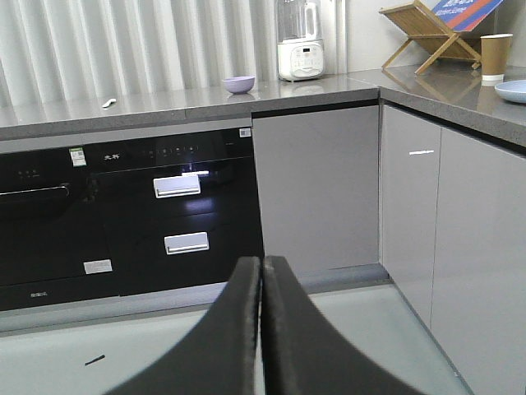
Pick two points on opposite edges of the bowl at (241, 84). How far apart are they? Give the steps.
True span: about 11.6 cm
Edge pixels: (224, 86), (254, 84)
Apparent span = sqrt((254 - 224)^2 + (86 - 84)^2) = 30 px
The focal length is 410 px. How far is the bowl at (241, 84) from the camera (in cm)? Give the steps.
Depth = focal length * true span / apparent span = 410 * 11.6 / 30 = 158.5 cm
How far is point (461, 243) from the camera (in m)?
1.03
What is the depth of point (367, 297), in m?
1.67
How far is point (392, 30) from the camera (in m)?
2.00
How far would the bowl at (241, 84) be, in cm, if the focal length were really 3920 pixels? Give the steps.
Depth = focal length * true span / apparent span = 3920 * 11.6 / 30 = 1515.7 cm
